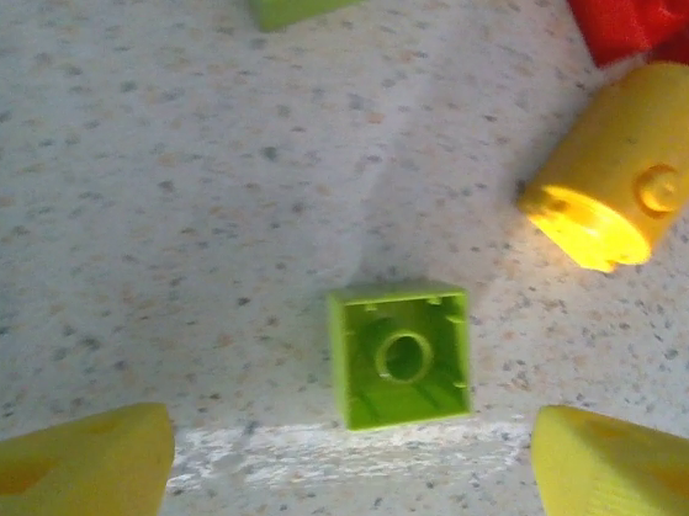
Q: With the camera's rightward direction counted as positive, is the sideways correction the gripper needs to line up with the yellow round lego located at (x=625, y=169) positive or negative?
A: positive
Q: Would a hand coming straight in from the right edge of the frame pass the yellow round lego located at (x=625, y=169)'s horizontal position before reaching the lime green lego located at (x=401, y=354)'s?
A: yes
